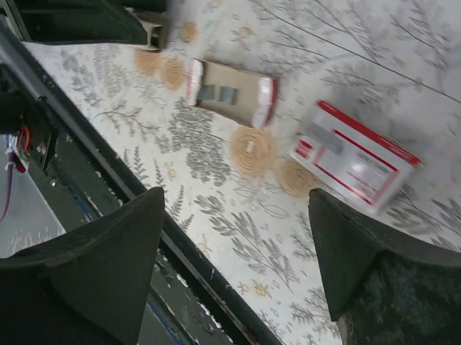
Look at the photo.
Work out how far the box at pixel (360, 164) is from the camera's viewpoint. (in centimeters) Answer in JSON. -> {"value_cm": 18.1}
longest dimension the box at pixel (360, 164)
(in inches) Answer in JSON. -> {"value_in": 2.6}
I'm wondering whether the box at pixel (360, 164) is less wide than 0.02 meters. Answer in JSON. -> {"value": false}
